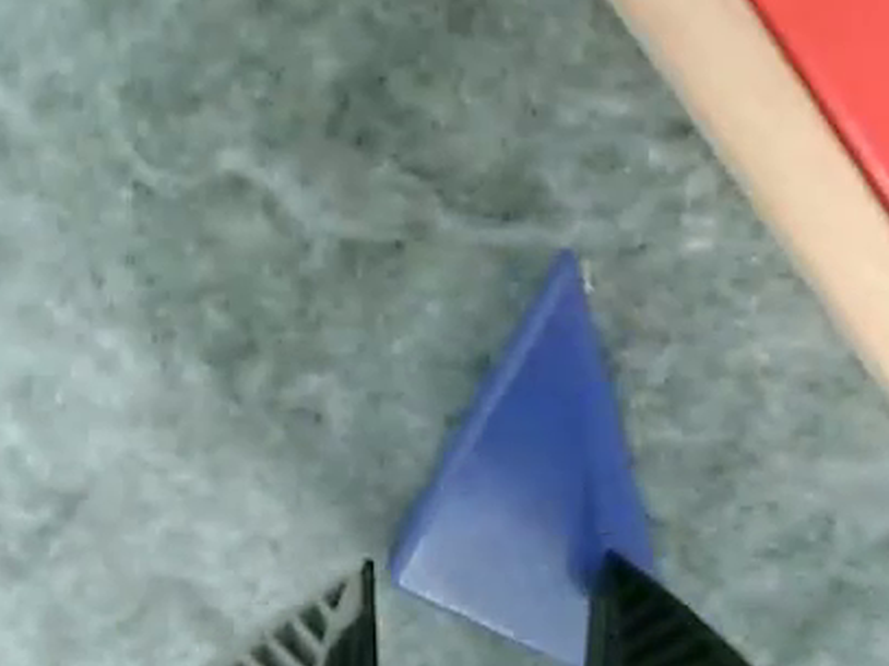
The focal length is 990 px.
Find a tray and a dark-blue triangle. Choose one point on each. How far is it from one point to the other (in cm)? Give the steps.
Tray: at (796, 158), depth ≈ 10.1 cm
Dark-blue triangle: at (534, 466), depth ≈ 11.9 cm
Difference across the image ≈ 4.0 cm
Depth difference = 11.9 - 10.1 = 1.8 cm
Total distance = sqrt(difference across the image^2 + depth difference^2) = sqrt(4.0^2 + 1.8^2) = 4.4 cm
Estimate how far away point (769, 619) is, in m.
0.130
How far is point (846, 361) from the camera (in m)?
0.117
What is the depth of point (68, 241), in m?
0.112
